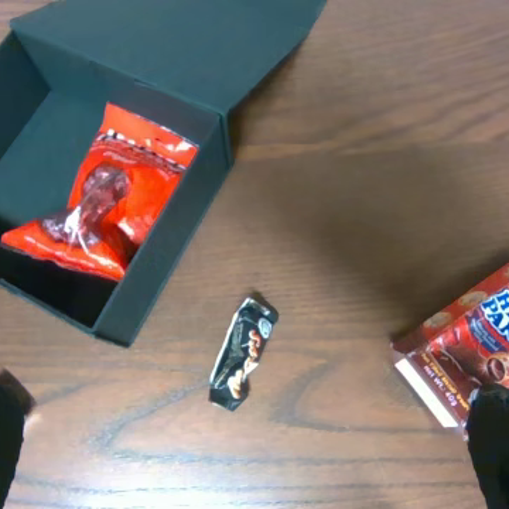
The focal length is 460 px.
Q1. How far is the dark wrapper at x=255, y=318 beyond where the jaws currently end, along the gripper axis?
A1. around 0.225m

Q2. Which side of the fingers is the dark wrapper at x=255, y=318 on, and how far over?
A2. 0.008m to the right

